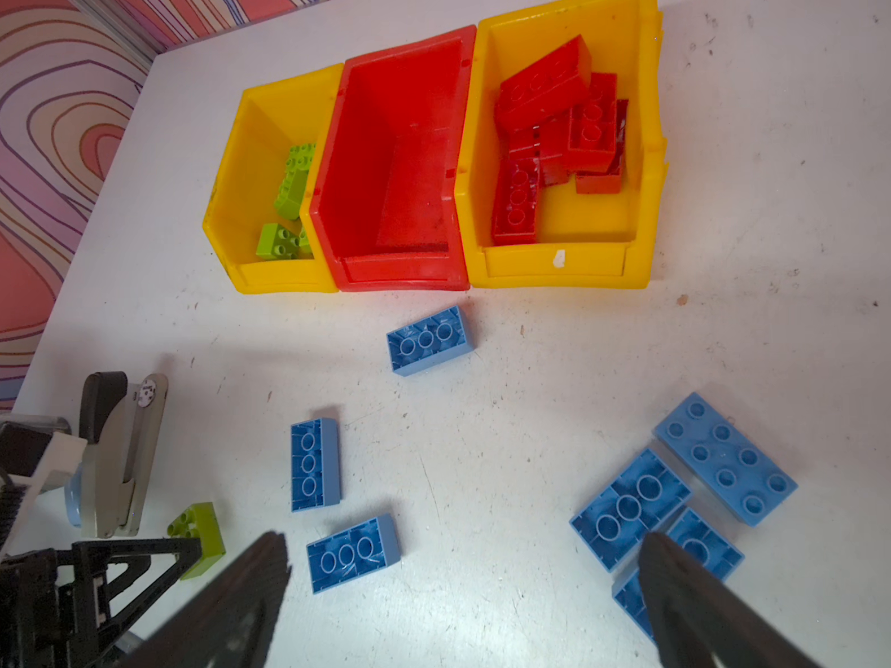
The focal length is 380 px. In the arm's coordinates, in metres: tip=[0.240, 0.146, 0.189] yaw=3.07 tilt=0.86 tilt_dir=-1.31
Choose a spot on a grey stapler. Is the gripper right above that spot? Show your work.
Grey stapler: at (126, 457)
Going straight down, the gripper lands at: (551, 504)
Gap right in the picture: about -0.412 m
Gap up in the picture: about 0.038 m
Picture right, in the arm's axes = (cos(yaw), sin(yaw)) = (cos(3.07), sin(3.07)) = (-0.997, 0.072)
Picture up, in the arm's axes = (-sin(yaw), cos(yaw)) = (-0.072, -0.997)
Move = gap right * picture right + gap up * picture up = -0.412 * (-0.997, 0.072) + 0.038 * (-0.072, -0.997) = (0.408, -0.068) m
Target = tip + move = (0.240, 0.146) + (0.408, -0.068) = (0.648, 0.078) m
Length of the move = sqrt(0.408^2 + (-0.068)^2) = 0.414 m
Lined up (within 0.02 m)? 0.414 >= 0.02, so no
